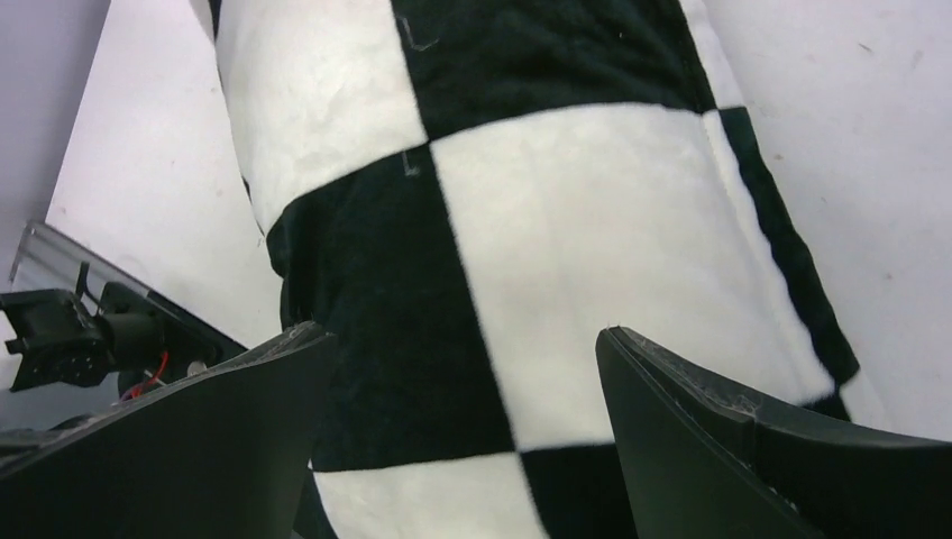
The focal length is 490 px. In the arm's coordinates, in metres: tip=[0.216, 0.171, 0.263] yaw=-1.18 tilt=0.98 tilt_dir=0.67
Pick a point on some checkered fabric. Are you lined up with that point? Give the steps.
Checkered fabric: at (513, 193)
Where the gripper would land, going straight down: (537, 315)
Gap right in the image: about -0.011 m
Gap up in the image: about 0.060 m
Image right, in the arm's axes = (cos(yaw), sin(yaw)) = (cos(-1.18), sin(-1.18)) = (0.381, -0.925)
Image up, in the arm's axes = (-sin(yaw), cos(yaw)) = (0.925, 0.381)
Move = gap right * image right + gap up * image up = -0.011 * (0.381, -0.925) + 0.060 * (0.925, 0.381) = (0.051, 0.033) m
Goal = tip + move = (0.216, 0.171) + (0.051, 0.033) = (0.267, 0.204) m
Length of the move = sqrt(0.051^2 + 0.033^2) = 0.061 m
Lined up (within 0.02 m)? 0.061 >= 0.02, so no
